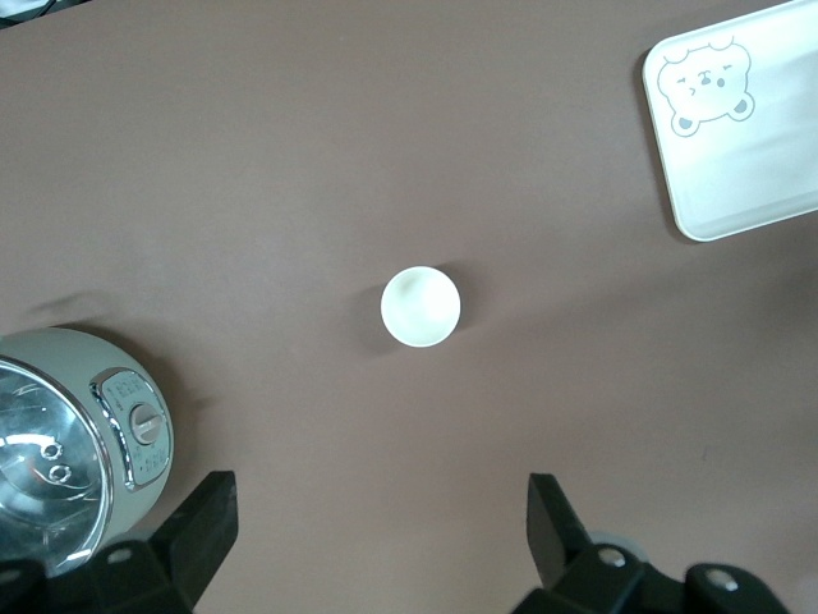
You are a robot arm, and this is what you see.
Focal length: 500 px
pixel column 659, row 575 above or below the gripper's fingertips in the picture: below
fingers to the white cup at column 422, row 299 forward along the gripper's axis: 38 centimeters
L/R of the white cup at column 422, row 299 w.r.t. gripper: right
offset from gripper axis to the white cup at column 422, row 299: right: 2 centimeters, up: 4 centimeters
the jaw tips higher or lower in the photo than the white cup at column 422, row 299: lower
